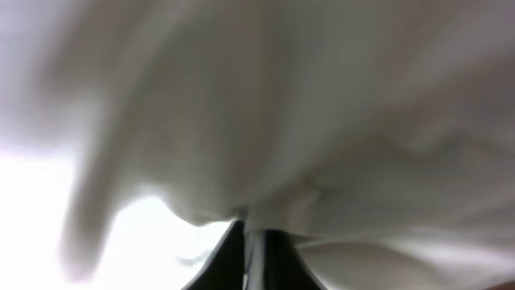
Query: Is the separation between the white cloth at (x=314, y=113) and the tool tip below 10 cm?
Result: yes
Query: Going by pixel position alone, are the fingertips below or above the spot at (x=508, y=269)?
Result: above
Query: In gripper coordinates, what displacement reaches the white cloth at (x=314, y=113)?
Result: 2.0 cm to the right / 4.4 cm up / 1.1 cm forward
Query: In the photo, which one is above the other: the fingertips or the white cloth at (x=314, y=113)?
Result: the white cloth at (x=314, y=113)
